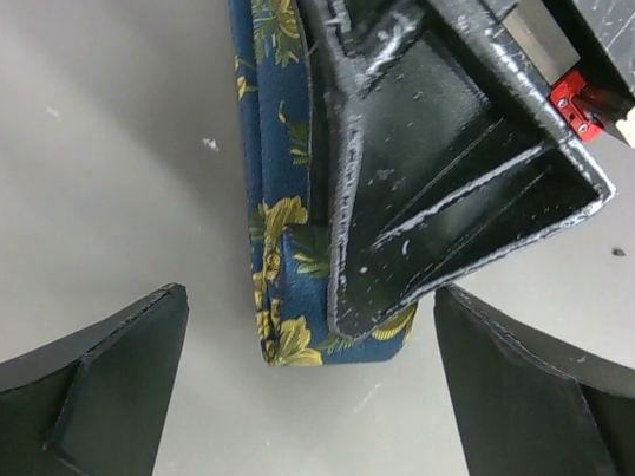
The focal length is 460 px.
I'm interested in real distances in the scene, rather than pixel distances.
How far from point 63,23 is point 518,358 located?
187 mm

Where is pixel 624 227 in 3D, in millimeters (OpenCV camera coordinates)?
(141, -5, 214)

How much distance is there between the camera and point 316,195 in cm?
15.4

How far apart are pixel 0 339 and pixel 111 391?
0.356 ft

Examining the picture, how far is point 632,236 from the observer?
21.5 centimetres

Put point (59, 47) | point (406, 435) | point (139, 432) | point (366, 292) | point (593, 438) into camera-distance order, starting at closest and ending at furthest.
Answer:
point (593, 438), point (139, 432), point (366, 292), point (59, 47), point (406, 435)

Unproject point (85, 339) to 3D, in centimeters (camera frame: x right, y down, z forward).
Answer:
(-4.9, 2.2, 9.6)

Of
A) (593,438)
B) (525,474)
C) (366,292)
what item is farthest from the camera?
(366,292)

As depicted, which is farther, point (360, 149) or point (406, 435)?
point (406, 435)

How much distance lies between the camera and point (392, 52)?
84 millimetres

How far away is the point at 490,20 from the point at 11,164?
170 millimetres

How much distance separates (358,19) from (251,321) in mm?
133

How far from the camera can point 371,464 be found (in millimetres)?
198

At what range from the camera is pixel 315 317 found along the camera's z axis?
14.0cm

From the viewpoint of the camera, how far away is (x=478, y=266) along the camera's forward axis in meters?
0.123

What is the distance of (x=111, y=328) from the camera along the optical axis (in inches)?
4.05

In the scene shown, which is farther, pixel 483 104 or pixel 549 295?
pixel 549 295

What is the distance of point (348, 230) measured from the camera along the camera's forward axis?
4.59 inches

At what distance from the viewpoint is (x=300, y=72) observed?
169 millimetres

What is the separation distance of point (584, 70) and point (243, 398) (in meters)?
0.160

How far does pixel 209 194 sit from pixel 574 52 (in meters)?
0.129

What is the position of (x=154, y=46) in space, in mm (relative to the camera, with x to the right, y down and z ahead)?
(-63, -73, 174)

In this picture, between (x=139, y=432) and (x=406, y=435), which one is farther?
(x=406, y=435)
